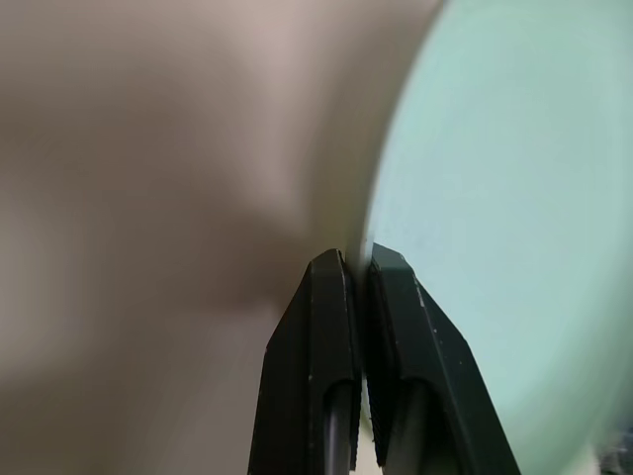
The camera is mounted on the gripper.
How far is point (73,362) from where the picture was taken? A rough figure will do.
7 centimeters
Quick one: depth of point (185,303)? A rough figure will do.
9 centimeters
Give me the depth of point (606,264). A rough figure will do.
18 centimeters
Find the distance between point (327,24) and the camera. A rough figure will do.
12 centimeters
Which lies at a shorter distance from the camera: point (232,224) or point (66,144)?
point (66,144)
